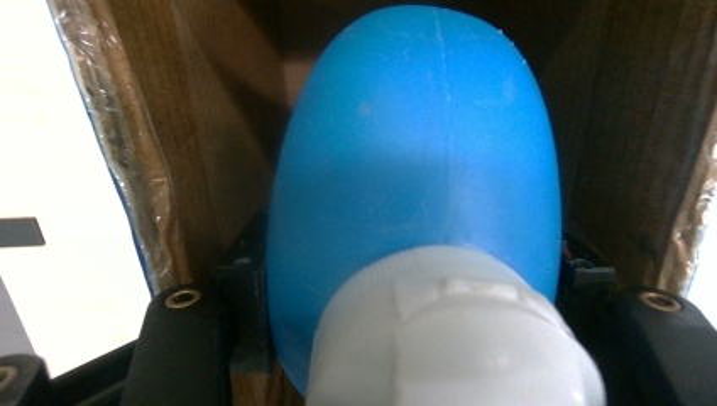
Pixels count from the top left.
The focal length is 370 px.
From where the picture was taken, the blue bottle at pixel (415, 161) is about 67 mm away.
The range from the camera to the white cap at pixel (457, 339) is 51 mm.
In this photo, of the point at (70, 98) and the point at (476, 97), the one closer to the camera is the point at (476, 97).
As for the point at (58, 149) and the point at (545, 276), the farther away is the point at (58, 149).
